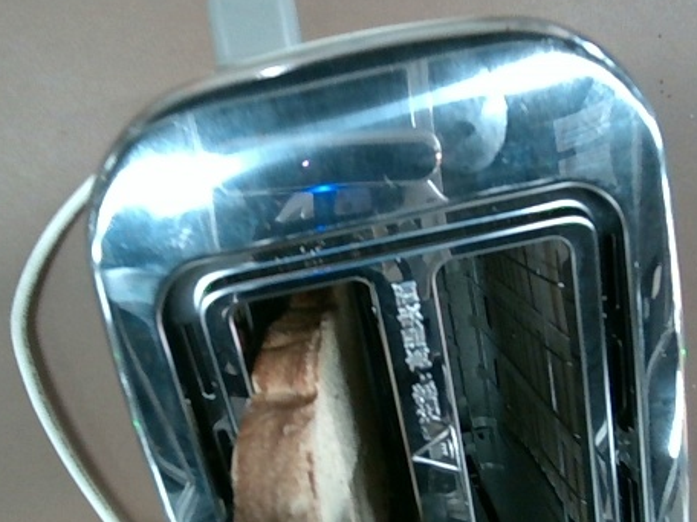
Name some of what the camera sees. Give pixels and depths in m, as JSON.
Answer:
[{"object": "toast slice", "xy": [309, 489], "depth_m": 0.120}]

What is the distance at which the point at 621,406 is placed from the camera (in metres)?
0.158

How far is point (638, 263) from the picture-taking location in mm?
148

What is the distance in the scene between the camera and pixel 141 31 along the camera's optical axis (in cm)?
30.4

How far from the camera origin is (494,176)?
14.0 centimetres

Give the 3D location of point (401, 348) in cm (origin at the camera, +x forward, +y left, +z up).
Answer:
(15.2, -1.4, -2.3)

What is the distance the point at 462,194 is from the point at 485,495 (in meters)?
0.149

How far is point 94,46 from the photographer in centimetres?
30.4

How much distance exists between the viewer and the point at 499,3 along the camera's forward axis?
0.309m

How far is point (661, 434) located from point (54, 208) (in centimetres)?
29.9

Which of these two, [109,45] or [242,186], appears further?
[109,45]

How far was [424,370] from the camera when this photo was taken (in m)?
0.153

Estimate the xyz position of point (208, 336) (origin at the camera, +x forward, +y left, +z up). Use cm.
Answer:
(15.0, 3.5, -1.9)

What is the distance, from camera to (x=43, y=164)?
1.030ft

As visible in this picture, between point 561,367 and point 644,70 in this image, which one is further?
point 644,70

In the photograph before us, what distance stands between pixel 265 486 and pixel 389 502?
68 mm

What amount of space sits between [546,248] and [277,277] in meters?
0.074

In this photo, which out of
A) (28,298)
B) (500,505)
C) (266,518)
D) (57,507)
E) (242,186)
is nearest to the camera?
(266,518)
